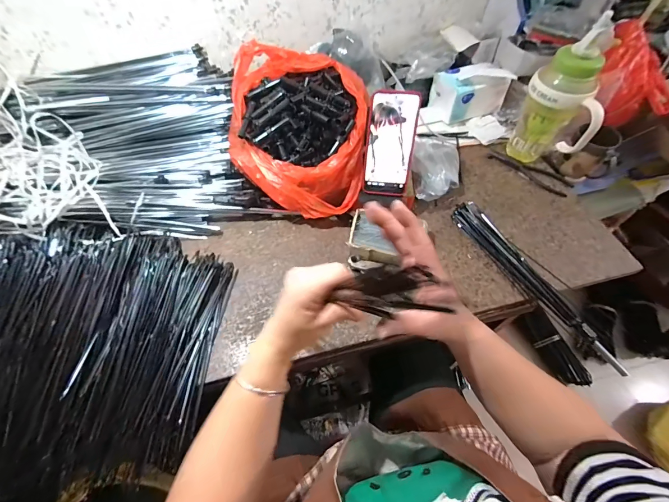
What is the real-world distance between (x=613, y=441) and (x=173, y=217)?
0.668 m

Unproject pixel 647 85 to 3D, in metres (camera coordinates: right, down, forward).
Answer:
(0.683, -0.360, 0.703)

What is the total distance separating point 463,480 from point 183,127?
2.386 feet

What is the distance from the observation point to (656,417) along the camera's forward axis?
103.2cm

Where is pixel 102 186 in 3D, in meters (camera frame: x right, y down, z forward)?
(-0.417, -0.116, 0.563)

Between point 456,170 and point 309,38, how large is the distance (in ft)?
1.498

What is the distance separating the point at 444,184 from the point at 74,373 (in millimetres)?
657

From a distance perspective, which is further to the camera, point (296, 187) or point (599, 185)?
point (599, 185)

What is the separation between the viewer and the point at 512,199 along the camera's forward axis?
25.99 inches

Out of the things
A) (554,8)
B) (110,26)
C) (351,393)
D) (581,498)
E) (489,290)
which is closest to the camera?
(581,498)

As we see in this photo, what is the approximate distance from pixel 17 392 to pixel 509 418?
1.950 ft

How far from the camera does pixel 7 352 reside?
1.357ft

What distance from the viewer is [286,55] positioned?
572 mm

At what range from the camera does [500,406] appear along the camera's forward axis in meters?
0.326

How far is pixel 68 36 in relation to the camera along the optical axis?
615 millimetres

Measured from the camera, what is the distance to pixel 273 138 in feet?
1.815

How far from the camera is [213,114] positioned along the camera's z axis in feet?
2.158

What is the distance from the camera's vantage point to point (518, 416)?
1.048 ft

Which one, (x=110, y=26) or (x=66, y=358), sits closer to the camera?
(x=66, y=358)

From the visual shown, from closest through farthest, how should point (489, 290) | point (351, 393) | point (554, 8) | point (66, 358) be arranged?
point (66, 358), point (489, 290), point (554, 8), point (351, 393)

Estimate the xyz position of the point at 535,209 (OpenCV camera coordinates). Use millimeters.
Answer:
(402, -83, 639)

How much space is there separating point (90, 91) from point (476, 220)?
2.615 ft

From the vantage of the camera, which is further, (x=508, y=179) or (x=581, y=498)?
(x=508, y=179)
